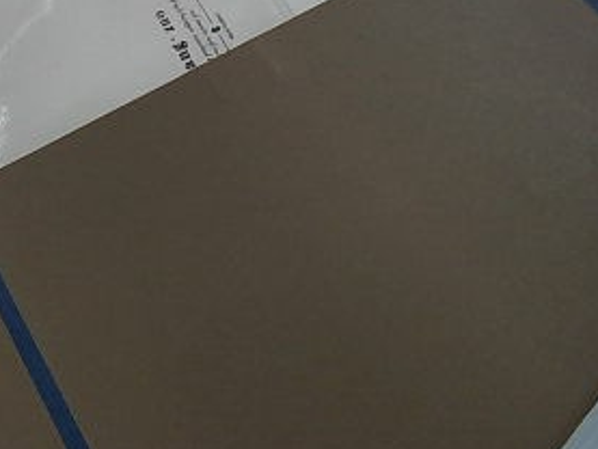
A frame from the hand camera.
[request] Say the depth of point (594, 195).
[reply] 56.1 centimeters.
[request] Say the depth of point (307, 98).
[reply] 61.6 centimeters.
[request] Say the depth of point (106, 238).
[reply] 57.3 centimeters.
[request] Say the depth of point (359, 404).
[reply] 50.5 centimeters.
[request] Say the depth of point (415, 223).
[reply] 56.1 centimeters.
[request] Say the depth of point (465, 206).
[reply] 56.5 centimeters.
